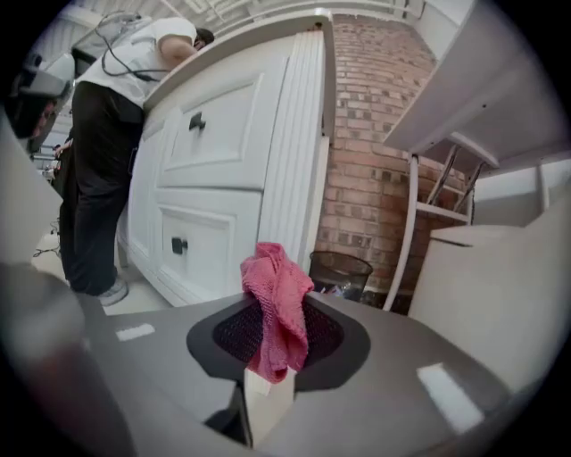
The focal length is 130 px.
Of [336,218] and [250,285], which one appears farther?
[336,218]

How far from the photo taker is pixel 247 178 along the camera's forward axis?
6.32 inches

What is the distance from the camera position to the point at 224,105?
173 mm

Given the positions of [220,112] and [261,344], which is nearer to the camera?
[261,344]

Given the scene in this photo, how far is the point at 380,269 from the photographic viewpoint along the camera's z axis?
53.6cm

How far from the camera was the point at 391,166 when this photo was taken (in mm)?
498

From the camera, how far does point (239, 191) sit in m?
0.165

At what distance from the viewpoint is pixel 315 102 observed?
0.414 ft

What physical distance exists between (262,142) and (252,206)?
0.082 meters

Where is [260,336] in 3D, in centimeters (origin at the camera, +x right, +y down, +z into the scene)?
(-1.9, 8.6, 8.3)

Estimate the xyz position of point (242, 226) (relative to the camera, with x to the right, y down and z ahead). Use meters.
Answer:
(-0.055, 0.003, 0.165)

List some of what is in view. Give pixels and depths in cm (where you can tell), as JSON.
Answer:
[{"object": "black wastebasket", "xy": [343, 265]}, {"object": "fluted post", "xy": [299, 144], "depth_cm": 13.7}, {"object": "cloth", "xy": [277, 303], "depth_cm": 8.1}]

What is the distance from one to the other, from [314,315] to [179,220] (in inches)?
10.37

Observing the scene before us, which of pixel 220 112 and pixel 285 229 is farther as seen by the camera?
pixel 220 112

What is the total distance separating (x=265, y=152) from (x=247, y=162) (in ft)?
0.088

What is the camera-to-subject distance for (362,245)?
560mm

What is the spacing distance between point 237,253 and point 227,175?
0.106 m

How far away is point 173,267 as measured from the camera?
232 millimetres
